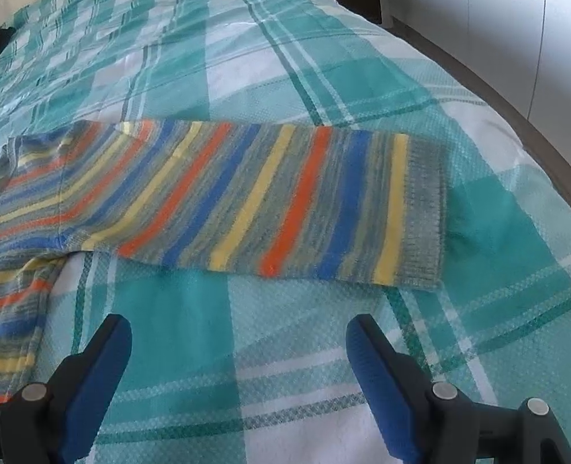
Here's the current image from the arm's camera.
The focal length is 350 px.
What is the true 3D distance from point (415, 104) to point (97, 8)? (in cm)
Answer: 129.5 cm
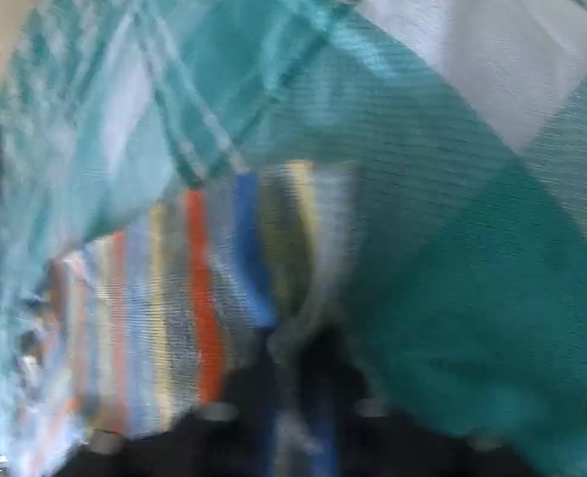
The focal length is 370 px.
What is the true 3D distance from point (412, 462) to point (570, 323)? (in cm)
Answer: 4.1 cm
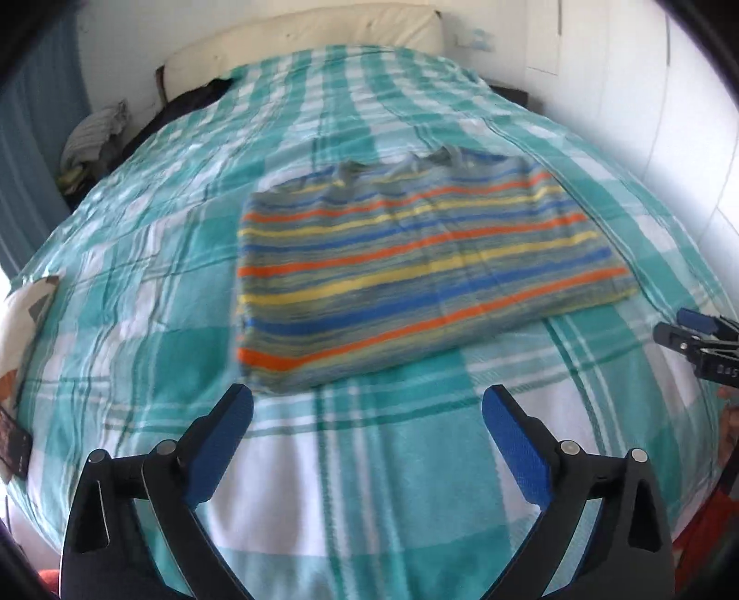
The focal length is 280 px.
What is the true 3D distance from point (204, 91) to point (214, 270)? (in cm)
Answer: 143.9 cm
